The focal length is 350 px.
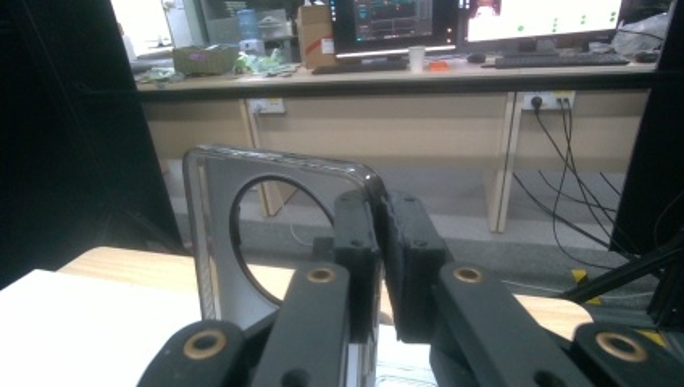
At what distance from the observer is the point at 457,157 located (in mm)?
1569

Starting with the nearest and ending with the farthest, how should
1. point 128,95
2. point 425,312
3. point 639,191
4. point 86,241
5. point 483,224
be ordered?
1. point 425,312
2. point 639,191
3. point 128,95
4. point 86,241
5. point 483,224

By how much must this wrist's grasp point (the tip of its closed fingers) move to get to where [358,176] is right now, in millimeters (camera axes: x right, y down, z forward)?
(-3, -13, 11)

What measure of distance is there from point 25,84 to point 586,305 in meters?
2.063

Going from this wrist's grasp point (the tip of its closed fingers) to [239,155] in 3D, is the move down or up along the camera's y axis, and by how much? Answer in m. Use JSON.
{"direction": "up", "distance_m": 0.024}

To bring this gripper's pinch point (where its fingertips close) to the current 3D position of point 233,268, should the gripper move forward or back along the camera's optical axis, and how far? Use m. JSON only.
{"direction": "forward", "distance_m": 0.066}

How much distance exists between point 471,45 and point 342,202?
175.9 centimetres

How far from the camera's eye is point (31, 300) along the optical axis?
1.624ft

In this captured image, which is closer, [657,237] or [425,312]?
[425,312]

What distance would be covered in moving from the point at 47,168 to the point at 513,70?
1749mm

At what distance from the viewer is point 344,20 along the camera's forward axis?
168.6 centimetres

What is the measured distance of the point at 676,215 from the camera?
1.109 meters

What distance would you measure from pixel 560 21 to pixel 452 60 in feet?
1.510

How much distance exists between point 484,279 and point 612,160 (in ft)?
5.442

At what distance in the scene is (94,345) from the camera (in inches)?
16.24

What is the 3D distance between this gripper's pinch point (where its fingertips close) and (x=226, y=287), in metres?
0.108

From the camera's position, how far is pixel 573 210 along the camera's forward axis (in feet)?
5.806

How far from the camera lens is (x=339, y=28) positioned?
1.709m

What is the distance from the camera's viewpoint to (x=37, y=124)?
1220 millimetres

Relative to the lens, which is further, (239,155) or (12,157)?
(12,157)

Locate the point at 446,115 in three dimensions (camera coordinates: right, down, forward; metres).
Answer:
(0.443, -0.335, 1.491)

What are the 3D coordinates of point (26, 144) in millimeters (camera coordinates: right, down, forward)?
(-1071, -169, 1182)

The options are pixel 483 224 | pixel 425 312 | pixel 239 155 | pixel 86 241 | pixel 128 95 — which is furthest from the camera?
pixel 483 224

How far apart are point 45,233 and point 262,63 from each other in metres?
1.235

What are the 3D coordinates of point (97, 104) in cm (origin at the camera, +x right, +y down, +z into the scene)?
(-89.7, -33.1, 127.6)

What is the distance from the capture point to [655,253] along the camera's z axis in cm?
106.3

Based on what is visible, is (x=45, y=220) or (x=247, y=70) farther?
(x=247, y=70)
